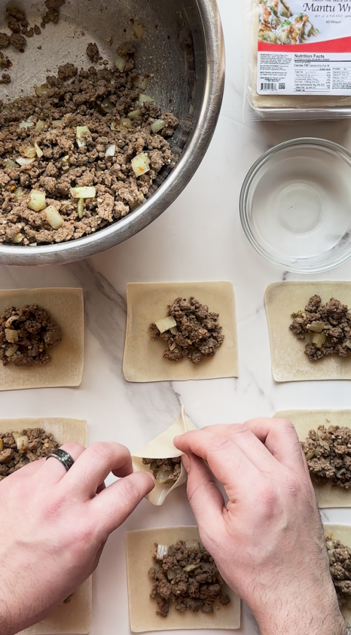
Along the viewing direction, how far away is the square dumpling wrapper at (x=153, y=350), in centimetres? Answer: 52.9 cm.
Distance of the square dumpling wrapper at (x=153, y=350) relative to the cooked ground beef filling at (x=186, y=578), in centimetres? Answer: 17.2 cm.
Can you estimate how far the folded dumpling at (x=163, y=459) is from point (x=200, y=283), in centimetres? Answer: 13.6 cm.
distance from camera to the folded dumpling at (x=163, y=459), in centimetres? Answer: 51.8 cm.
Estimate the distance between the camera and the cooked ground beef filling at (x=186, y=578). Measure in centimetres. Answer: 51.5 cm.
